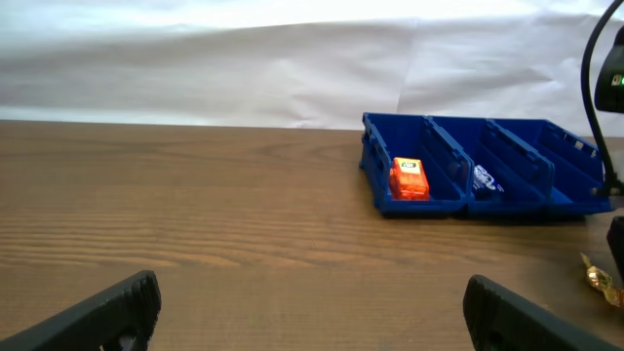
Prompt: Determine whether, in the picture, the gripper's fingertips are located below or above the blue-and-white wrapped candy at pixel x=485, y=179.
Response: below

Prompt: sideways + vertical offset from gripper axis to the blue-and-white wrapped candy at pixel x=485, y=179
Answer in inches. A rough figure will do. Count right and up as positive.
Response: 9, -5

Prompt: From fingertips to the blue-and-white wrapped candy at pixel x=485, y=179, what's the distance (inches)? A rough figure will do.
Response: 16

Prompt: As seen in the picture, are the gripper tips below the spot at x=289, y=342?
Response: no

